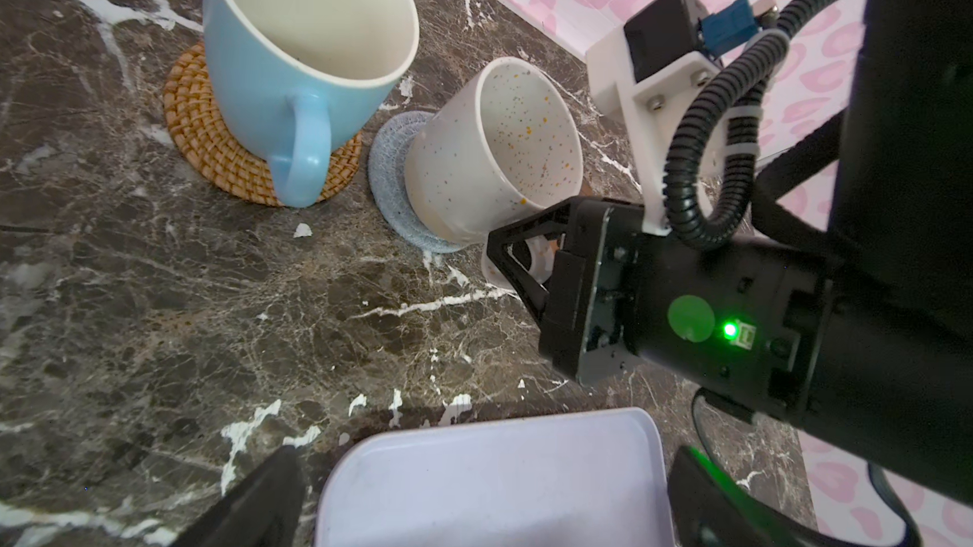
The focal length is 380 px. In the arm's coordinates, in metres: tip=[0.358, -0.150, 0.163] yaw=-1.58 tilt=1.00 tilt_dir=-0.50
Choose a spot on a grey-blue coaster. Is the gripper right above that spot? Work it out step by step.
Grey-blue coaster: at (391, 144)
Spot straight below the gripper: (311, 435)
Error right in the image ≈ 0.027 m
Error up in the image ≈ 0.180 m
Image right, in the arm's axes = (cos(yaw), sin(yaw)) = (cos(-1.58), sin(-1.58)) = (-0.009, -1.000)
Image up, in the arm's axes = (-sin(yaw), cos(yaw)) = (1.000, -0.009)
Move = error right × image right + error up × image up = 0.027 × (-0.009, -1.000) + 0.180 × (1.000, -0.009) = (0.180, -0.029) m
Goal = tip + move = (0.358, -0.150) + (0.180, -0.029) = (0.538, -0.179) m
Distance to move = √(0.180² + (-0.029)²) = 0.182 m
Lined up (within 0.02 m)? 0.182 ≥ 0.02, so no
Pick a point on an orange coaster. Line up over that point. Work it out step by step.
Orange coaster: at (239, 173)
Spot straight below the gripper: (311, 435)
Error right in the image ≈ -0.059 m
Error up in the image ≈ 0.128 m
Image right, in the arm's axes = (cos(yaw), sin(yaw)) = (cos(-1.58), sin(-1.58)) = (-0.009, -1.000)
Image up, in the arm's axes = (-sin(yaw), cos(yaw)) = (1.000, -0.009)
Move = error right × image right + error up × image up = -0.059 × (-0.009, -1.000) + 0.128 × (1.000, -0.009) = (0.129, 0.058) m
Goal = tip + move = (0.358, -0.150) + (0.129, 0.058) = (0.487, -0.092) m
Distance to move = √(0.129² + 0.058²) = 0.141 m
Lined up before moving (within 0.02 m)? 0.141 ≥ 0.02, so no
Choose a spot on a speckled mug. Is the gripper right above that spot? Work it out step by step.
Speckled mug: at (506, 137)
Spot straight below the gripper: (311, 435)
Error right in the image ≈ 0.096 m
Error up in the image ≈ 0.188 m
Image right, in the arm's axes = (cos(yaw), sin(yaw)) = (cos(-1.58), sin(-1.58)) = (-0.009, -1.000)
Image up, in the arm's axes = (-sin(yaw), cos(yaw)) = (1.000, -0.009)
Move = error right × image right + error up × image up = 0.096 × (-0.009, -1.000) + 0.188 × (1.000, -0.009) = (0.187, -0.098) m
Goal = tip + move = (0.358, -0.150) + (0.187, -0.098) = (0.545, -0.248) m
Distance to move = √(0.187² + (-0.098)²) = 0.211 m
Lined up (within 0.02 m)? 0.211 ≥ 0.02, so no
